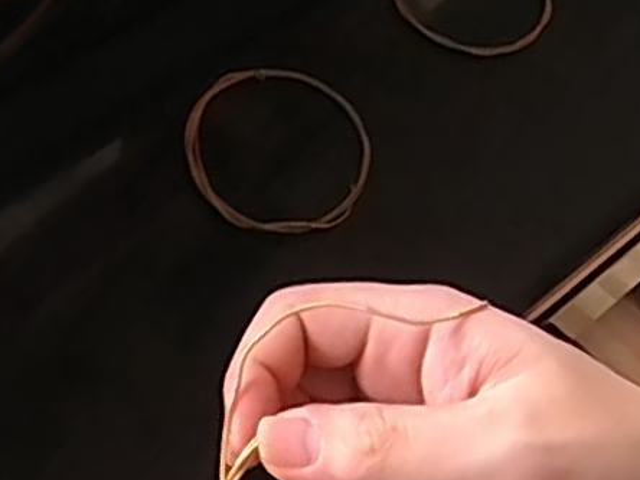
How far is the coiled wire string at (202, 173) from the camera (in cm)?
36.4
